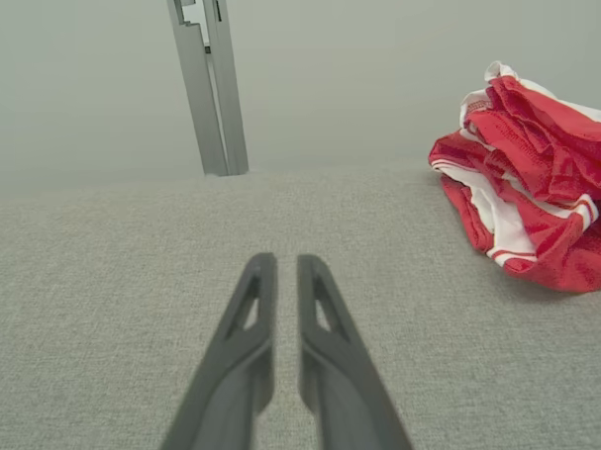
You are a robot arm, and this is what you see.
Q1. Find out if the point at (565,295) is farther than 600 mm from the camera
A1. no

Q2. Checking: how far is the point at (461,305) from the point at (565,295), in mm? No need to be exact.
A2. 59

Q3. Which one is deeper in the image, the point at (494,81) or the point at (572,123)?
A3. point at (494,81)

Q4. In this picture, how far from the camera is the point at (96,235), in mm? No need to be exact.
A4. 371

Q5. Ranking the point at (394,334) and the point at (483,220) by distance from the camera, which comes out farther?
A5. point at (483,220)

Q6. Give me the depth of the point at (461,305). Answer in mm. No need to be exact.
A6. 276

